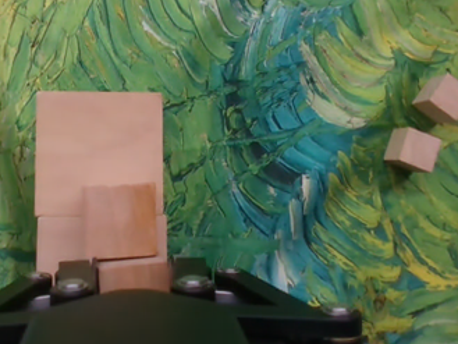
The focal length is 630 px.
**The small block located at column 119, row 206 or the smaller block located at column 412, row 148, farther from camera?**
the smaller block

